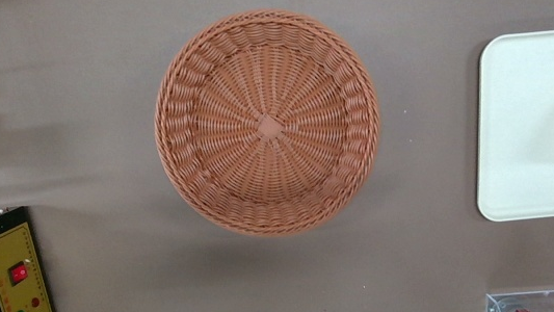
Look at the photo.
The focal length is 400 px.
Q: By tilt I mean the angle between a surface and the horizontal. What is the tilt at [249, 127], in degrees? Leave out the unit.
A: 4
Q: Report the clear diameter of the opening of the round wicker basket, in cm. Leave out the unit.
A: 27.4
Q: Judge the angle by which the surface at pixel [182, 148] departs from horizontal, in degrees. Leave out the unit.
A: 56
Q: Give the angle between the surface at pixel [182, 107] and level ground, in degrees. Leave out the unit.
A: 57
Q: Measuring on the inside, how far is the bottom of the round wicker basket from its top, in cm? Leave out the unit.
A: 4.5
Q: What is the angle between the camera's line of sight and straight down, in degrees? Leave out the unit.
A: 8
